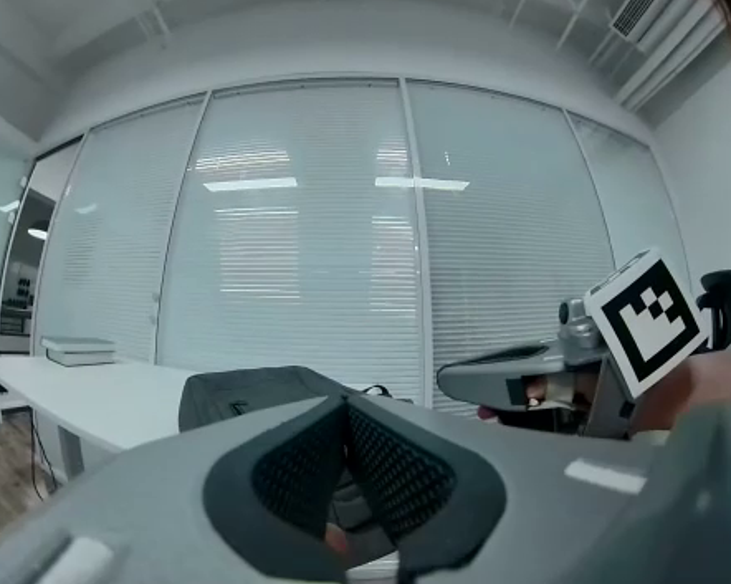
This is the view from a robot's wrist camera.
### What's the camera depth reading for the point at [498, 129] in millimetres? Leave out the unit.
1105

### Need depth of the backpack near [253, 394] from the camera. Measure in millimetres. Leave out the unit.
459

### Which is farther out, the point at [508, 182] or the point at [214, 366]?
point at [508, 182]

### If I'm looking through this camera, how far away is the point at [275, 184] in millimetres? Leave out the unit.
987

### camera to the point at [237, 316] distance pls
Measure in millimetres. Leave out the unit.
895

### Could you estimate how far the point at [536, 149] is from the camera in millimetres? Leave out the unit.
1101

### What's the range from the camera to the point at [200, 181] in millimetres? Leave out the unit.
972

### In three-dimensional space, how far apart are the point at [214, 366] and the point at [237, 316] in millimetres? Leave out the unit.
222

